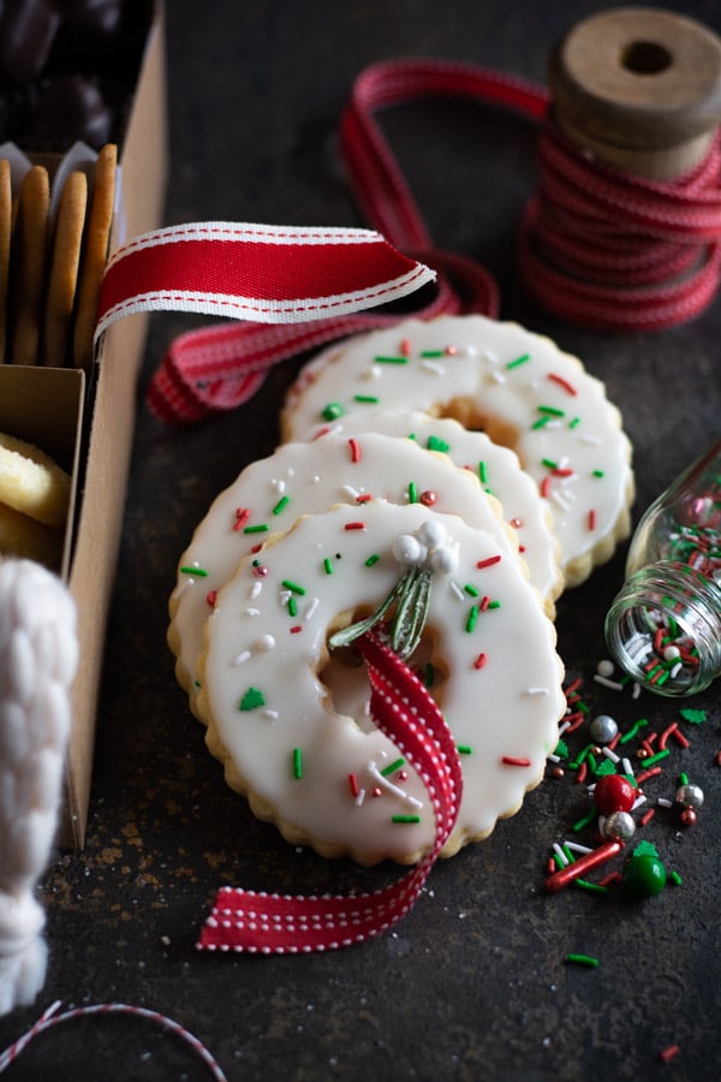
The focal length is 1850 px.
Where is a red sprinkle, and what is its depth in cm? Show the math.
Pixel: (583, 866)
Edges: (546, 889), (621, 842)
Size in pixels = √((621 − 546)² + (889 − 842)²) = 89 px
Physical size ≈ 1.8 cm
Depth = focal length × physical size ÷ size in pixels = 1850 × 1.8 ÷ 89 = 37.4 cm
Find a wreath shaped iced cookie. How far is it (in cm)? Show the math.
Pixel: (325, 691)
Edges: (209, 735), (548, 619)
Size in pixels = √((548 − 209)² + (735 − 619)²) = 358 px
Physical size ≈ 7.3 cm
Depth = focal length × physical size ÷ size in pixels = 1850 × 7.3 ÷ 358 = 37.7 cm
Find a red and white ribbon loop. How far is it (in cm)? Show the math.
Pixel: (255, 272)
Edges: (103, 279), (433, 272)
Size in pixels = √((433 − 103)² + (279 − 272)²) = 330 px
Physical size ≈ 7.2 cm
Depth = focal length × physical size ÷ size in pixels = 1850 × 7.2 ÷ 330 = 40.4 cm
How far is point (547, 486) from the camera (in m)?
0.42
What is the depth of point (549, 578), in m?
0.40
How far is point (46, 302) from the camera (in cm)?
39.5
